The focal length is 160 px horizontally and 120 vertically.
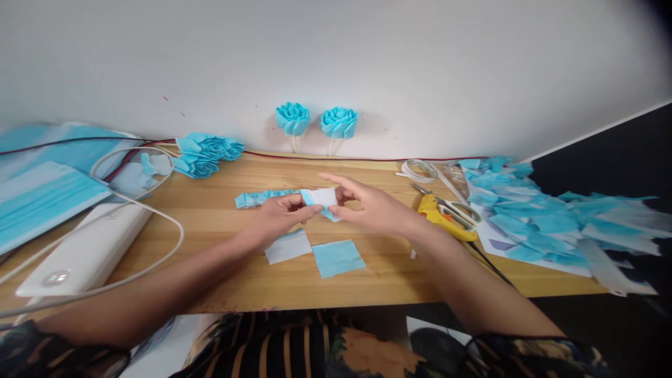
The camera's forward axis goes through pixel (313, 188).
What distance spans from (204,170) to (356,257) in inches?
13.87

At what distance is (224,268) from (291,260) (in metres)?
0.10

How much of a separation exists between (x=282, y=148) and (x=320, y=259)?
0.33 m

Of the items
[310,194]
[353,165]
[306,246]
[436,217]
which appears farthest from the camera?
[353,165]

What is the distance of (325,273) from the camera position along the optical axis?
0.837 feet

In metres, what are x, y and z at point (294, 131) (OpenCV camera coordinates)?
(-0.034, -0.135, 0.295)

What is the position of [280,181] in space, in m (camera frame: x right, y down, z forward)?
(-0.076, -0.020, 0.372)

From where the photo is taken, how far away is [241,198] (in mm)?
313

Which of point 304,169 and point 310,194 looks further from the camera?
point 304,169

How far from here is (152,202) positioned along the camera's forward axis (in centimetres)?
29.8

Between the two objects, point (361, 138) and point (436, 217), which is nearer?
point (436, 217)

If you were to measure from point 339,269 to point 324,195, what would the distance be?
0.535 ft

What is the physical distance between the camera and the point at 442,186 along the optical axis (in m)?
0.43

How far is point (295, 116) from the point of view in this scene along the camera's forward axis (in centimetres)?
28.2

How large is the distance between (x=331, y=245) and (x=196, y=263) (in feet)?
0.63

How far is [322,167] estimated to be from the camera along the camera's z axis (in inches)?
16.29

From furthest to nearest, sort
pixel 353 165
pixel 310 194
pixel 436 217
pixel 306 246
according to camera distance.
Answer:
pixel 353 165
pixel 436 217
pixel 306 246
pixel 310 194

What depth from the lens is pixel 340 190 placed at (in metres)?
0.24

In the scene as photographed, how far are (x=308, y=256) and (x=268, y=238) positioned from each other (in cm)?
10.6

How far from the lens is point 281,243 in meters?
0.27

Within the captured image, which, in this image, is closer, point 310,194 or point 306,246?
point 310,194

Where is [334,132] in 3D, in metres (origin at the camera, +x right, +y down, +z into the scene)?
(0.038, -0.133, 0.299)

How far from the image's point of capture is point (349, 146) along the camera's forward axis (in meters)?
0.44
